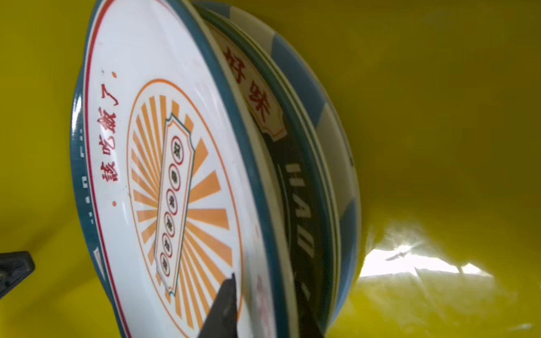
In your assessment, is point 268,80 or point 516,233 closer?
point 268,80

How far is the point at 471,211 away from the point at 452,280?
3.0 centimetres

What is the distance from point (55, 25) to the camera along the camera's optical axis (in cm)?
16.2

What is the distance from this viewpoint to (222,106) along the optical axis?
2.71 inches

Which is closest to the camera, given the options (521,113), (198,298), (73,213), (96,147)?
(521,113)

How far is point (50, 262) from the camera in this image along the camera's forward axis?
0.207 m

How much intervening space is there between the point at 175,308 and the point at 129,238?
0.060m

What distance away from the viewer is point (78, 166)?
0.654 feet

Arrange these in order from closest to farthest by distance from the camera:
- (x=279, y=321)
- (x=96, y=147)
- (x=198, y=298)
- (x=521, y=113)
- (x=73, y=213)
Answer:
(x=279, y=321) → (x=521, y=113) → (x=198, y=298) → (x=96, y=147) → (x=73, y=213)

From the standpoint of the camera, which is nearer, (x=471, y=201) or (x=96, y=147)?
(x=471, y=201)

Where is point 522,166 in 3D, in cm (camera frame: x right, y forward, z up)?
(8.8, 10.4, 0.2)

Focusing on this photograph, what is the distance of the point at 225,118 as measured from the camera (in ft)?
0.225

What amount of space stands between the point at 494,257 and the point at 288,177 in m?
0.088

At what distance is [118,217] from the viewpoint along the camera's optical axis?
196 mm

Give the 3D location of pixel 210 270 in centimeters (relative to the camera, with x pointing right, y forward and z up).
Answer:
(-2.7, 13.1, -4.1)

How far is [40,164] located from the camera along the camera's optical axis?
18.7 centimetres

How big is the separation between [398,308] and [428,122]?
8.3cm

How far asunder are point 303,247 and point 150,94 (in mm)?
100

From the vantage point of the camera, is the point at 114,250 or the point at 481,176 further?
the point at 114,250

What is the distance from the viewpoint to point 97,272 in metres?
0.213

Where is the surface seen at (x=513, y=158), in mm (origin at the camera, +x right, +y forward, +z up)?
(86, 105, 4)

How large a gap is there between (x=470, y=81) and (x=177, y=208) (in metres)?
0.136

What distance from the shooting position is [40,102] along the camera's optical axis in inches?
6.86
